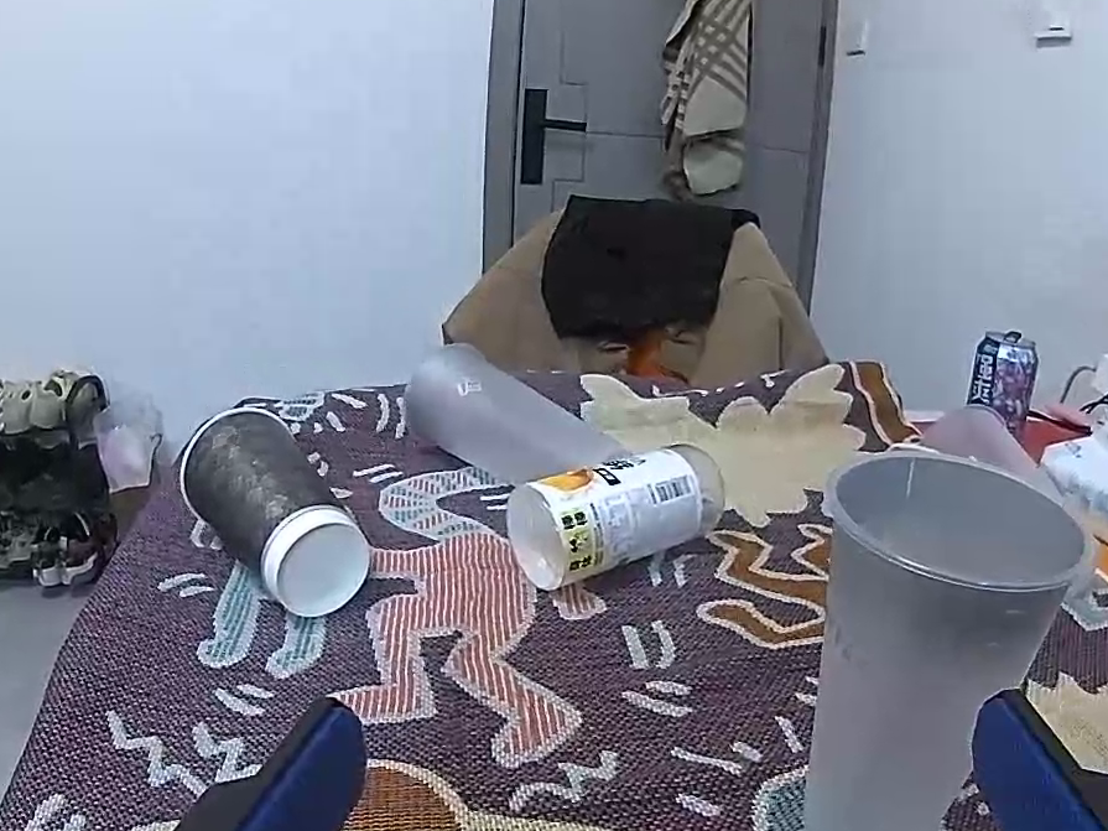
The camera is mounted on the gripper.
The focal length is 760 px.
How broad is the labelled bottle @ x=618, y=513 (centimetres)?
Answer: 5.9
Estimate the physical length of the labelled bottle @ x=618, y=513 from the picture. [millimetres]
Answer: 134
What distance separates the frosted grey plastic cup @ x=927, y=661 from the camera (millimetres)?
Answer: 207
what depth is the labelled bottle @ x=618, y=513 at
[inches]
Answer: 17.0
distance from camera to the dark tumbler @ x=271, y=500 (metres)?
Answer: 0.379
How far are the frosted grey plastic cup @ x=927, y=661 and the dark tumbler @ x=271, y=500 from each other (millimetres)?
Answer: 341
